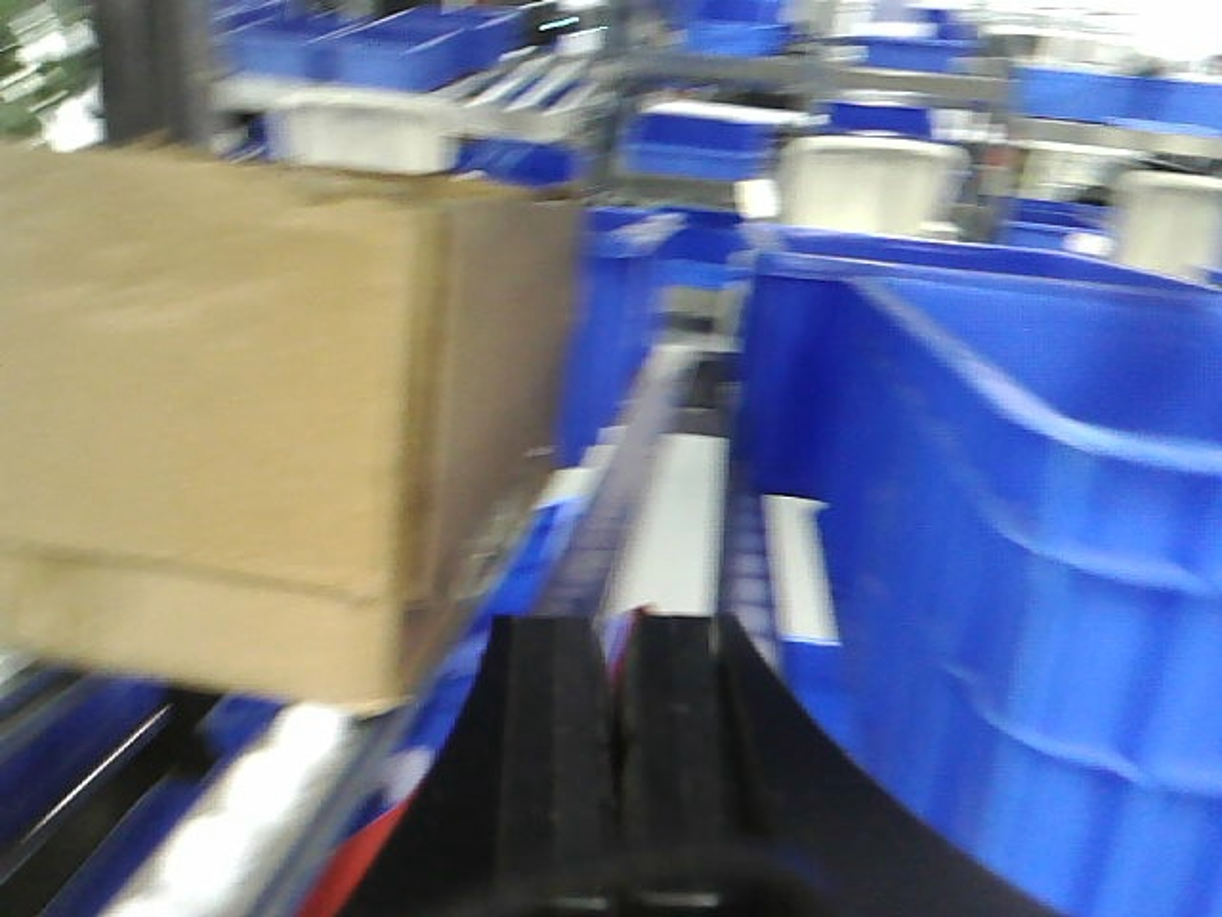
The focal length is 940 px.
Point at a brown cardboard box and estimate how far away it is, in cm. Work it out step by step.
Position in the image: (277, 377)
Opposite edges: (239, 688), (291, 173)
Size in the image = √((291 - 239)² + (688 - 173)²) = 518 px
Actual size ≈ 19.3 cm
Depth = focal length · actual size / size in the image = 940 · 19.3 / 518 = 35.0 cm
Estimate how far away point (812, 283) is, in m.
0.642
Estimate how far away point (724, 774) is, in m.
0.085
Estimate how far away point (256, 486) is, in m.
0.336
